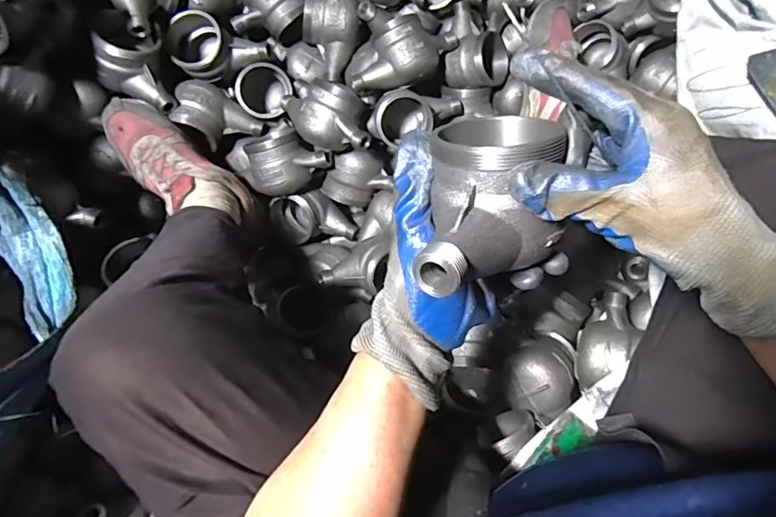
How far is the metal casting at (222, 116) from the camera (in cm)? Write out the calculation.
Edges: (184, 81), (257, 136)
True size ~ 13.2 cm
Size in the image = sqrt((257 - 184)**2 + (136 - 81)**2) = 91 px
Focal length ~ 480 px
Depth = focal length * true size / size in the image = 480 * 13.2 / 91 = 69.6 cm
